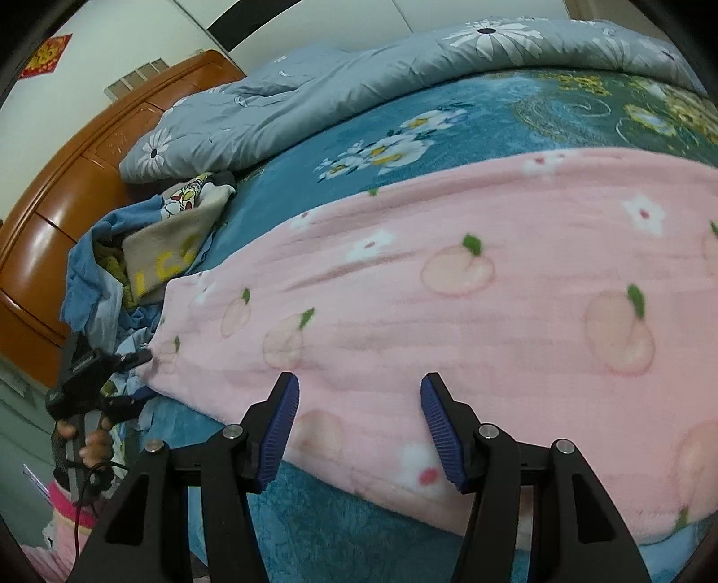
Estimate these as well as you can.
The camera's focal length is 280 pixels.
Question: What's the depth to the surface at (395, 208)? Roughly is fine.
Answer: About 201 mm.

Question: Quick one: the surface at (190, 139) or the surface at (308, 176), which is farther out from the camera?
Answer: The surface at (190, 139).

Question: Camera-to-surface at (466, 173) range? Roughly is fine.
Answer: About 178 mm.

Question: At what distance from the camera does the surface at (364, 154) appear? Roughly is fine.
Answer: About 342 mm.

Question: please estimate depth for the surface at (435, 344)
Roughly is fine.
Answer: About 135 mm.

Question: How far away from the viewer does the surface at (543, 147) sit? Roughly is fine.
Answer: About 185 mm.

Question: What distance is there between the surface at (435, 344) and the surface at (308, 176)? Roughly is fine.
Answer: About 358 mm.

